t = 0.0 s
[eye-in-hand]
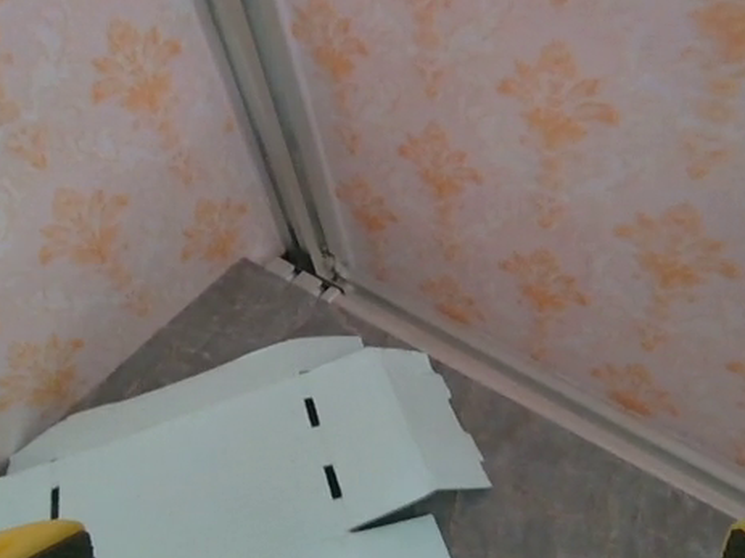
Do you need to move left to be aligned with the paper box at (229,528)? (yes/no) Yes.
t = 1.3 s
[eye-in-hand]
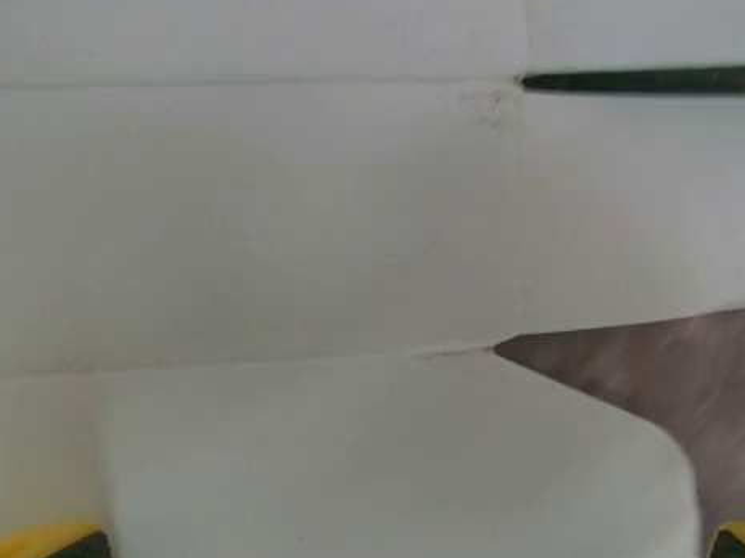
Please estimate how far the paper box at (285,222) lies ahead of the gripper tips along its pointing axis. Roughly 2.6 centimeters.
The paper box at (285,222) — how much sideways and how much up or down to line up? Left: 1.9 centimeters, up: 4.2 centimeters.
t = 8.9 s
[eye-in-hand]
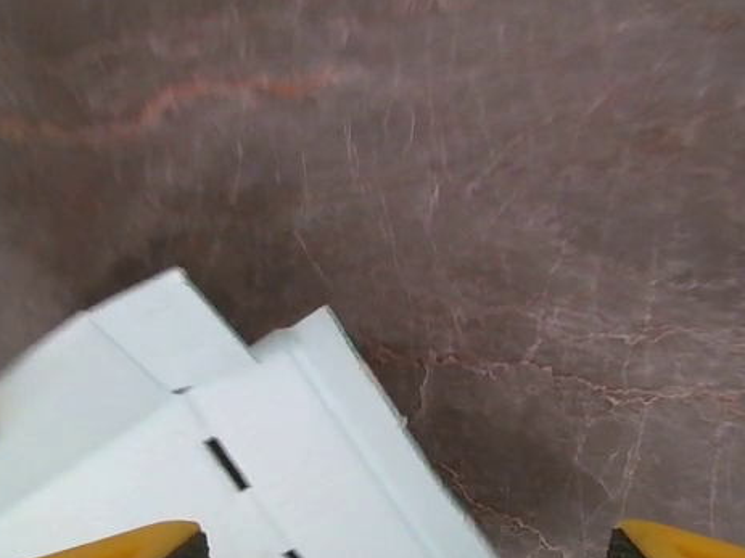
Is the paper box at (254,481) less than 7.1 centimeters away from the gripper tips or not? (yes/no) No.
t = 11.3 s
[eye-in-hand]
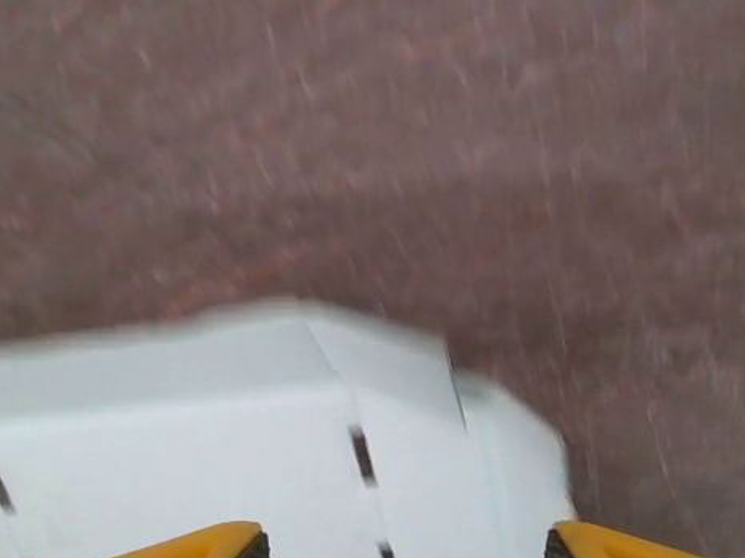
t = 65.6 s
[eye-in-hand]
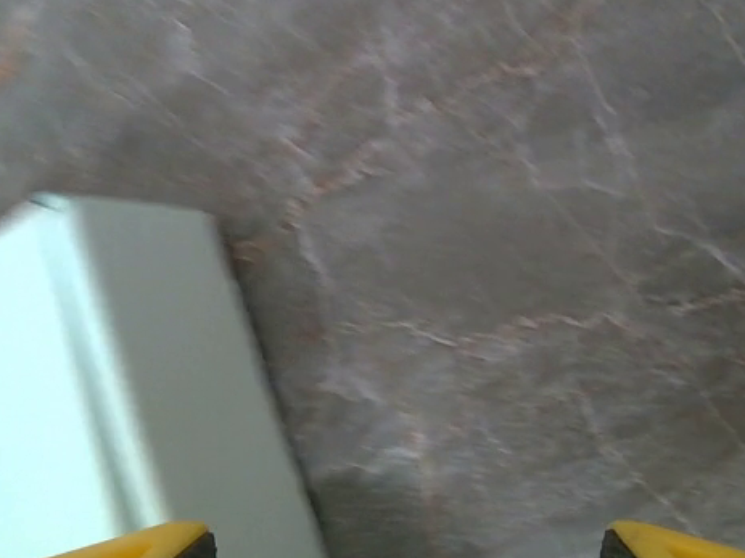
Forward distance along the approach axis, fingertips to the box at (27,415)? Roughly 3.5 centimeters.
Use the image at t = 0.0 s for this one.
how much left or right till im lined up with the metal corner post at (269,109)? Left: 8.6 centimeters.
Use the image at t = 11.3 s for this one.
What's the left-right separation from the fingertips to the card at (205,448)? Left: 6.8 centimeters.
